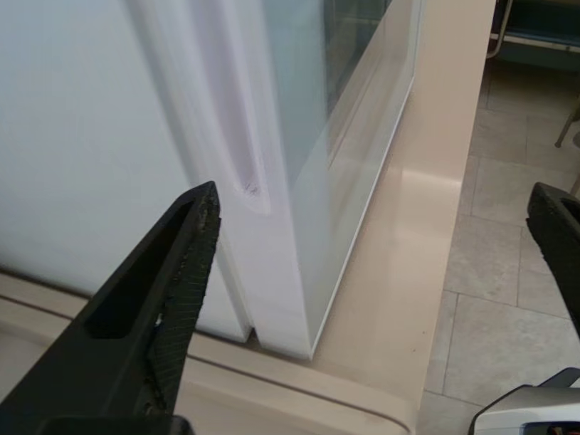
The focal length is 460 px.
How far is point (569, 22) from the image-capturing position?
5.912ft

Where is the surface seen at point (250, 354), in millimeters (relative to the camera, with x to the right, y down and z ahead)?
(-26, 97, 331)

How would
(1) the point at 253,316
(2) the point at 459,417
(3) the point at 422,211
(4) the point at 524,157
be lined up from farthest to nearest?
(4) the point at 524,157 > (2) the point at 459,417 > (3) the point at 422,211 > (1) the point at 253,316

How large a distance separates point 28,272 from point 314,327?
24.3 centimetres

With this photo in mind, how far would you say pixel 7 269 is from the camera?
41.2cm

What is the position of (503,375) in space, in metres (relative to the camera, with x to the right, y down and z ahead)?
(0.556, 0.411, 1.145)

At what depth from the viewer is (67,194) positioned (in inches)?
10.58

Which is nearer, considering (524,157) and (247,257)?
(247,257)

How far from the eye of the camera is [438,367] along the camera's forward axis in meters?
1.169

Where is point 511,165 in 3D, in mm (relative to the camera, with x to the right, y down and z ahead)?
(808, -191, 1602)

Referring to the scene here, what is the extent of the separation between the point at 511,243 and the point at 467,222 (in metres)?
0.149

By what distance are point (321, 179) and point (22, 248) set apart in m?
0.242

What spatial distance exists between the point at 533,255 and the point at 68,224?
1378 millimetres

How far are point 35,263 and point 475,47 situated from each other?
0.604m

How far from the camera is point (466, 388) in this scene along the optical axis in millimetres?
1135

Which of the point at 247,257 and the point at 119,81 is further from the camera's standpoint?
the point at 247,257

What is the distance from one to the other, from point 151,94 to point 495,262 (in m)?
1.361

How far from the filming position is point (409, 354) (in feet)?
1.137

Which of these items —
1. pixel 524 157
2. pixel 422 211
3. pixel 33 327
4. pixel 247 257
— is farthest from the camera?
pixel 524 157

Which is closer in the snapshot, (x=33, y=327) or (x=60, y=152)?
(x=60, y=152)

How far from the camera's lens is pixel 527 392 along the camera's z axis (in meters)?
0.976

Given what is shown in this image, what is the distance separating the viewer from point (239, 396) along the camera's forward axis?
309mm

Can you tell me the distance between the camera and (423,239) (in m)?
0.418
